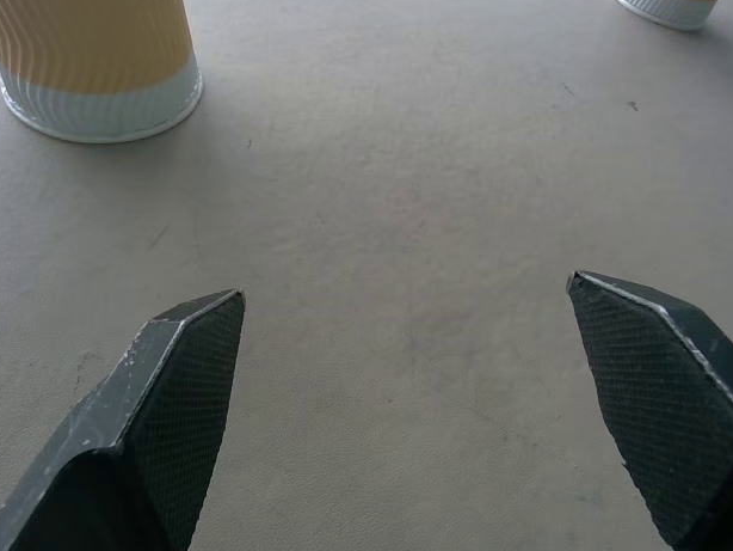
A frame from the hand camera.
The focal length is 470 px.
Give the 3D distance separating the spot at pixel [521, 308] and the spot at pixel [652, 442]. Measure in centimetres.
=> Approximately 8.2 centimetres
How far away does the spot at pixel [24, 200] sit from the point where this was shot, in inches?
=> Approximately 5.8 inches
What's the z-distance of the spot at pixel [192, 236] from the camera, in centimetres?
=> Approximately 14.9 centimetres
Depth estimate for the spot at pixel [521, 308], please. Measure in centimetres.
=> Approximately 15.5 centimetres
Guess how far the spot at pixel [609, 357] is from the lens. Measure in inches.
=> Approximately 3.5 inches
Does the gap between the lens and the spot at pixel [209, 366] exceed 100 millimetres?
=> No
